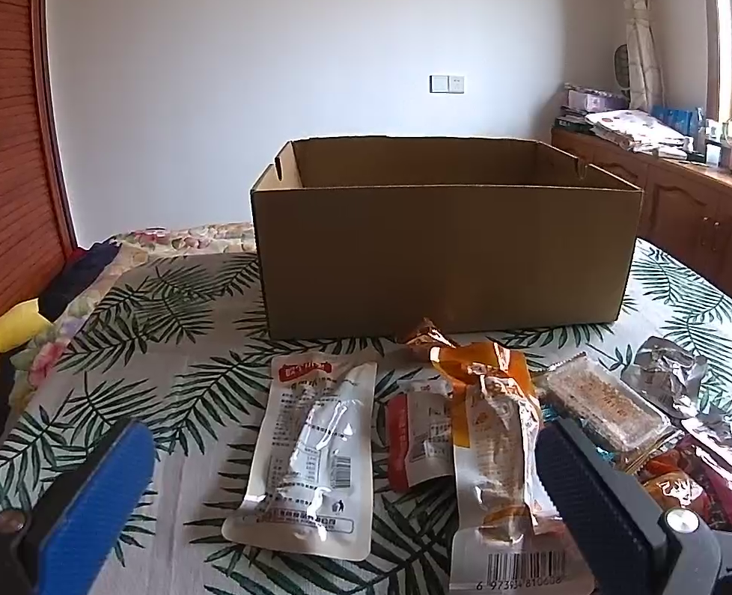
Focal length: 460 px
The z-distance from the camera to the spot at (x=635, y=64) is 1.6 meters.
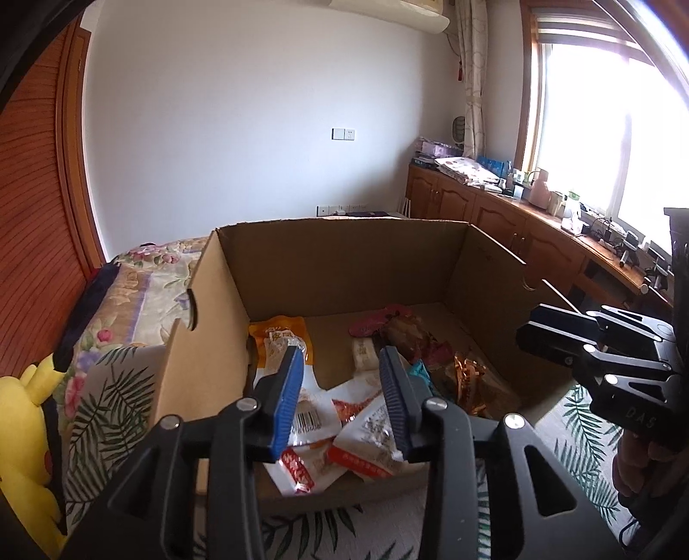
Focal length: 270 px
The z-distance from the camera to the spot at (x=256, y=316) is 0.3 meters.
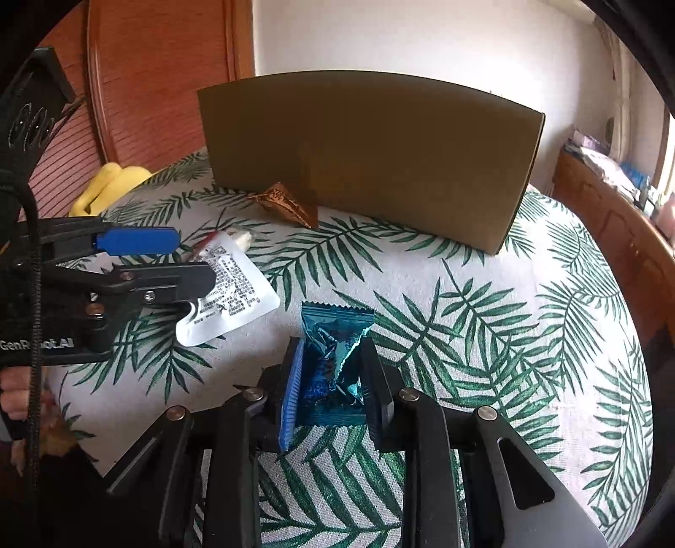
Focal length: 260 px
The z-distance from the camera to the spot at (x=343, y=438) is 0.1 meters.
